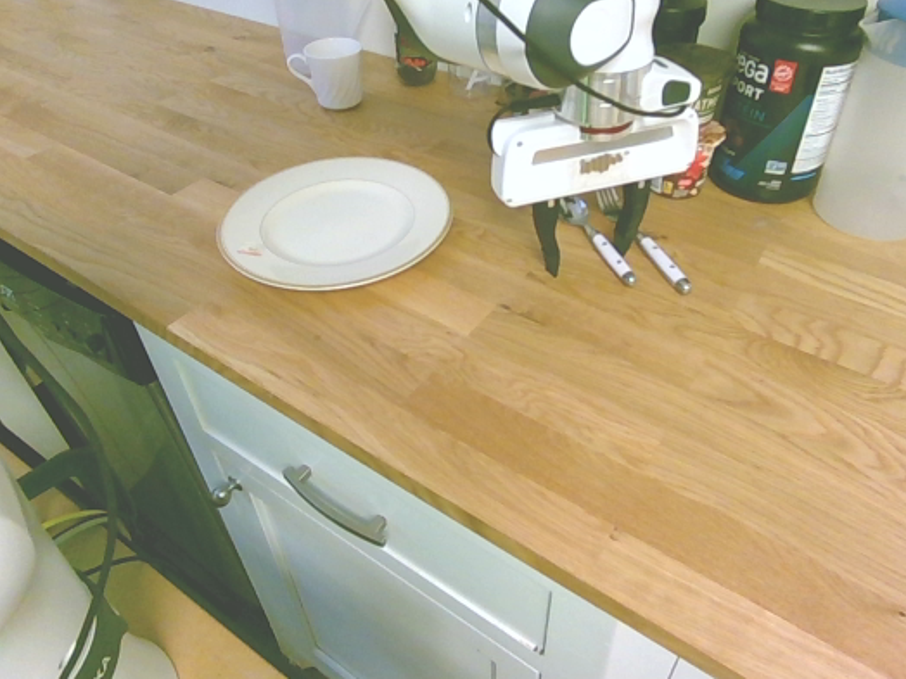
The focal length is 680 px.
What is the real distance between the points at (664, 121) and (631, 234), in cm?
12.5
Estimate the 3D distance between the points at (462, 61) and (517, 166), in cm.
11.2
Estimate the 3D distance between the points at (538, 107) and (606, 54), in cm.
10.7
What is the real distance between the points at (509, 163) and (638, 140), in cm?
12.6
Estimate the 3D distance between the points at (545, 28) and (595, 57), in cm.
5.0
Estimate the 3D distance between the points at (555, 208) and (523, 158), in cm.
7.2
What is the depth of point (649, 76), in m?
0.56
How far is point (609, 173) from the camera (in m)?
0.63
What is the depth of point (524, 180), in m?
0.60
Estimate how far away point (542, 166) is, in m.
0.60
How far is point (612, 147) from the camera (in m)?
0.61
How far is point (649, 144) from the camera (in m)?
0.62
